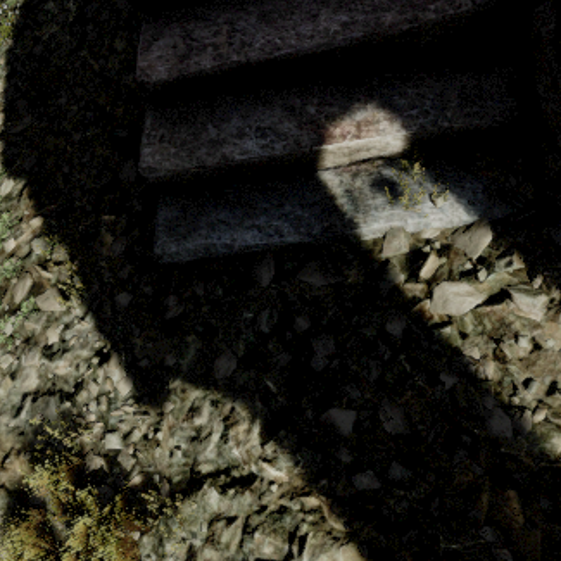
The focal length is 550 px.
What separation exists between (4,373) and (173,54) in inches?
105

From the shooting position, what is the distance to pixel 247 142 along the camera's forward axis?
137 inches

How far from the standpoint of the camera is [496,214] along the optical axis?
3.27m

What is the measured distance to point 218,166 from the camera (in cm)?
355

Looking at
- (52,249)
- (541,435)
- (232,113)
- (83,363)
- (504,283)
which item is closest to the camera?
(541,435)

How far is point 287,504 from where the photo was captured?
318cm

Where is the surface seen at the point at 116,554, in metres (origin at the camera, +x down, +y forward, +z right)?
(1.57, 3.22, -0.96)

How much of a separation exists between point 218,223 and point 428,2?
1.83m

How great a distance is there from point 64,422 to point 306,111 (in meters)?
2.62

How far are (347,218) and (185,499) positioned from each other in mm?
1971

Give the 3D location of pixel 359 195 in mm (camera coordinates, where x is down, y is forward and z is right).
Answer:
(-547, 3524, 490)

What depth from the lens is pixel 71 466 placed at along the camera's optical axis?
3.52m

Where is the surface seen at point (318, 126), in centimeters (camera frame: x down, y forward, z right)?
(-96, 341, 23)

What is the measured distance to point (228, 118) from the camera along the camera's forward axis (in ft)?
11.8

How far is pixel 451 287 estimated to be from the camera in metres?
3.21

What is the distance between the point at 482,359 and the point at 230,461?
154cm

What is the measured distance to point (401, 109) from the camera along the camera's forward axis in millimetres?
3320

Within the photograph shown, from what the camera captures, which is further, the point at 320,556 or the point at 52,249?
the point at 52,249

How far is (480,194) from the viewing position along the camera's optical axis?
3.33 m

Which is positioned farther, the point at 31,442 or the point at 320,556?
the point at 31,442

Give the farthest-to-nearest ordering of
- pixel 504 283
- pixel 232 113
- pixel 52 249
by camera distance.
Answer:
1. pixel 52 249
2. pixel 232 113
3. pixel 504 283

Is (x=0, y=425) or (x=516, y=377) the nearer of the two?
(x=516, y=377)

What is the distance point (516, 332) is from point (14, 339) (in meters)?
3.47
